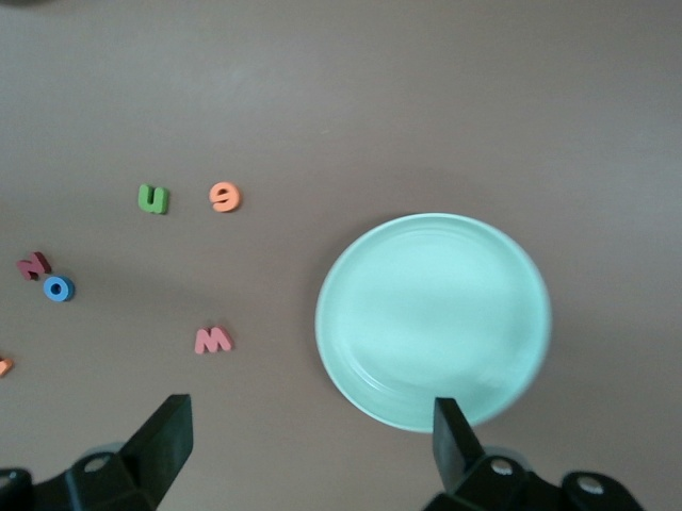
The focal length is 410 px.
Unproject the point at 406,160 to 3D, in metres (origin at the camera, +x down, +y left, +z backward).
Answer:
(-0.085, -0.055, -0.360)

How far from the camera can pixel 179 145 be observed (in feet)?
1.22

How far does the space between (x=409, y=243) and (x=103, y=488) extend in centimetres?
29.5

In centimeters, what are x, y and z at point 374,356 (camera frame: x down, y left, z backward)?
(9.3, -2.9, -38.6)

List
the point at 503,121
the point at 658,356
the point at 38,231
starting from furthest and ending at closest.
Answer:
1. the point at 38,231
2. the point at 658,356
3. the point at 503,121

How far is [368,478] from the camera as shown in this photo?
41.5 centimetres

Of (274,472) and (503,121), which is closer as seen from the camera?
(503,121)

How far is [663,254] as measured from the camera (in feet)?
1.17

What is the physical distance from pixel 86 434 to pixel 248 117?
37.1 cm

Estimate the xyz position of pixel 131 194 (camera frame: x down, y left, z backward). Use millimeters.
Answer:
(-59, 199, -384)

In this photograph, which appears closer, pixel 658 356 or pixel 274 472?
pixel 658 356

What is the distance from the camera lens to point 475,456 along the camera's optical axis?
11.3 cm

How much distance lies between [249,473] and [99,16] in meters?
0.46

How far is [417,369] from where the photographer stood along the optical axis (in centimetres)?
38.7

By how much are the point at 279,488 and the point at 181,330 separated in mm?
193

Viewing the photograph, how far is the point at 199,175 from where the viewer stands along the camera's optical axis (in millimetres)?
376

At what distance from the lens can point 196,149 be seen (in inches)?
14.65

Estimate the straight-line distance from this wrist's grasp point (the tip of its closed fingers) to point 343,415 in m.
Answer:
0.26

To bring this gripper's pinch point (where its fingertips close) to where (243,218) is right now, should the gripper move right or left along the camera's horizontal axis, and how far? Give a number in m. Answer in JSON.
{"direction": "left", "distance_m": 0.081}

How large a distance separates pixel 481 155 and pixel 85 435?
0.49 meters

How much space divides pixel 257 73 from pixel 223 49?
0.04 meters

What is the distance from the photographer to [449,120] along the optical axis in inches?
13.84

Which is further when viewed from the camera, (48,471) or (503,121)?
(48,471)

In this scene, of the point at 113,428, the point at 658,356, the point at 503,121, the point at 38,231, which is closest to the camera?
the point at 503,121

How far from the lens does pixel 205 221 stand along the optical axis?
38.3 cm

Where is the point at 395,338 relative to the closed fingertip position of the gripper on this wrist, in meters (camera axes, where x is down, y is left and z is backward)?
(0.015, -0.059, -0.218)

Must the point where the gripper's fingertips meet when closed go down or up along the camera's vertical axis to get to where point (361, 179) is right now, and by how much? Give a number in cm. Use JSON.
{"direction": "up", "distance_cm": 12.9}
